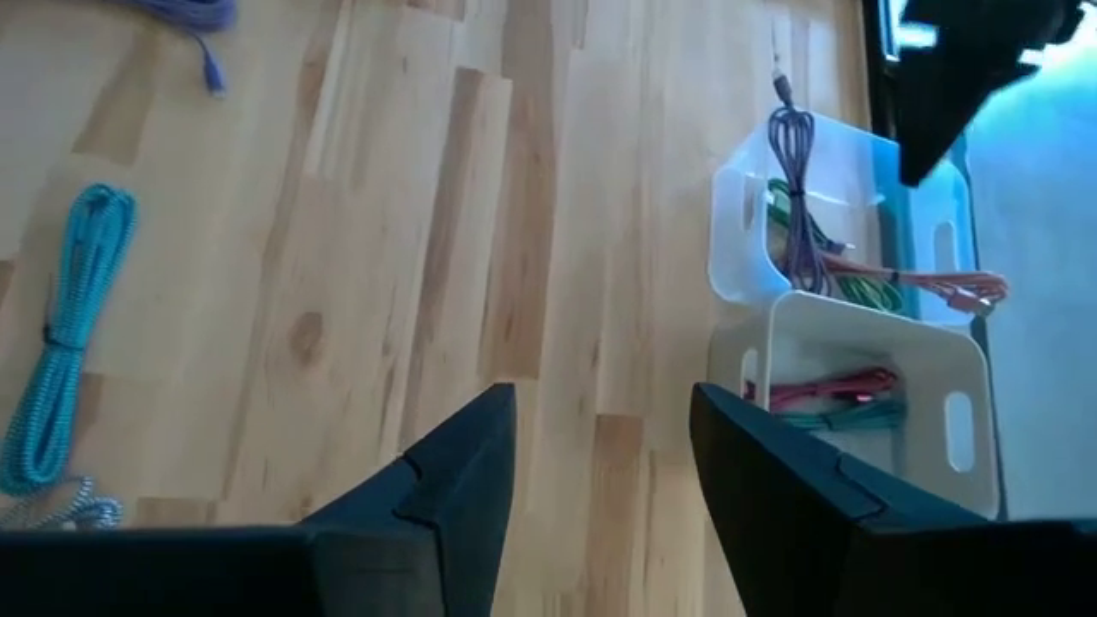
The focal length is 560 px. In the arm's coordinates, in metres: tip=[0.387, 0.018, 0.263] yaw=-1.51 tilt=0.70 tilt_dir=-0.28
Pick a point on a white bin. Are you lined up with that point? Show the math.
White bin: at (813, 336)
Where the gripper would land if lowered straight down: (459, 455)
Error right in the image ≈ 0.272 m
Error up in the image ≈ 0.096 m
Image right, in the arm's axes = (cos(yaw), sin(yaw)) = (cos(-1.51), sin(-1.51)) = (0.061, -0.998)
Image up, in the arm's axes = (-sin(yaw), cos(yaw)) = (0.998, 0.061)
Move = error right * image right + error up * image up = 0.272 * (0.061, -0.998) + 0.096 * (0.998, 0.061) = (0.112, -0.266) m
New position = tip + move = (0.387, 0.018) + (0.112, -0.266) = (0.499, -0.248) m
Length of the move = sqrt(0.112^2 + (-0.266)^2) = 0.289 m
Lined up (within 0.02 m)? 0.289 >= 0.02, so no
